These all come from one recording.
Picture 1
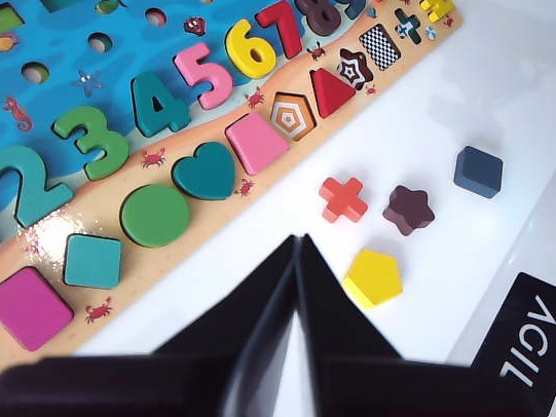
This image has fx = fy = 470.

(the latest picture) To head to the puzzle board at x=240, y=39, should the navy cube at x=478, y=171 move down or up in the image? up
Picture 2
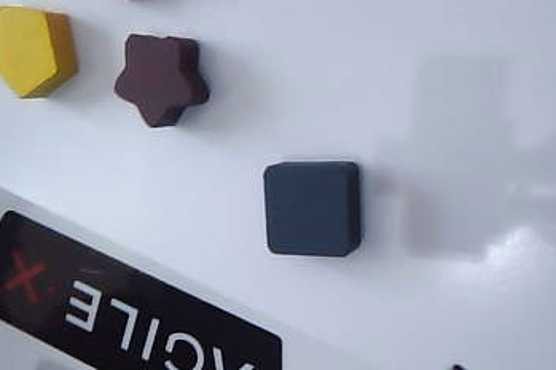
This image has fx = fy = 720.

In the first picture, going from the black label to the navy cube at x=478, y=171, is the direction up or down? up
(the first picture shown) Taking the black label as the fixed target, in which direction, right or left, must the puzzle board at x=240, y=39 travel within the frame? right
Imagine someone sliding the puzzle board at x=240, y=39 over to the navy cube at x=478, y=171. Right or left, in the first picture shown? right
